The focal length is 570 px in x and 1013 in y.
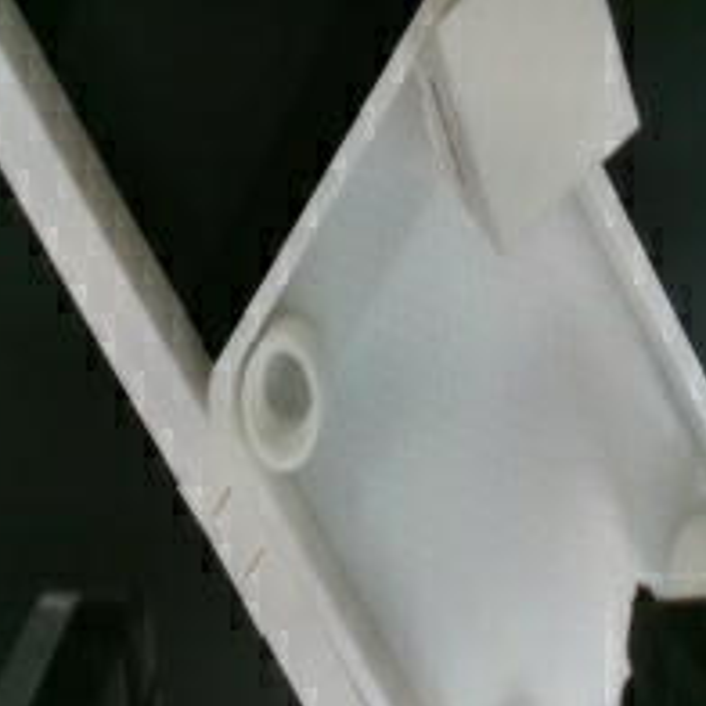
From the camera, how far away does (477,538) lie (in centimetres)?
26.3

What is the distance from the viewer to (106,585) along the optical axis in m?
0.280

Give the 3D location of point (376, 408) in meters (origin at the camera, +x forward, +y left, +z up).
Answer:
(0.259, -0.011, -0.014)

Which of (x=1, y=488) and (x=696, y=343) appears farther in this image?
(x=1, y=488)

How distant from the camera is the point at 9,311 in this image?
0.265 metres

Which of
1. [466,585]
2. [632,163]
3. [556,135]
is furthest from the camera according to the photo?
[466,585]

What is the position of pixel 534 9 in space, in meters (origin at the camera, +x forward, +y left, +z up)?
(0.114, -0.036, 0.039)

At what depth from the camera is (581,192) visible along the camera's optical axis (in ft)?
0.774

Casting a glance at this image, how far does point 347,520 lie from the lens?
0.266m

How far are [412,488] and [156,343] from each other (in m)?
0.118

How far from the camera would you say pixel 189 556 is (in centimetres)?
27.6

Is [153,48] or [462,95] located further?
[153,48]

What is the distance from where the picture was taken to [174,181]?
25.3 centimetres

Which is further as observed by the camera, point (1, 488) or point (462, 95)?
point (1, 488)

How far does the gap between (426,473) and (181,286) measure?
0.121 metres

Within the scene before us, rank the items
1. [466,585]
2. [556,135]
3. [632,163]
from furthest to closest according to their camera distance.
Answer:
[466,585], [632,163], [556,135]

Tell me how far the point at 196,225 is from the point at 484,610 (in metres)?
0.166

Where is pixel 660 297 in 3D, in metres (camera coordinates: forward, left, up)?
(0.228, -0.123, 0.013)

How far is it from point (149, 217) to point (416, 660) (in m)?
0.169

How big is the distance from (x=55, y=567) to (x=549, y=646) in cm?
23.8

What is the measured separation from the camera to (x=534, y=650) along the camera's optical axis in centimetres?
26.9

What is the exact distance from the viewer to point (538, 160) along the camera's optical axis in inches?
4.64

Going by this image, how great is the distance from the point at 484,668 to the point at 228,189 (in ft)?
0.565
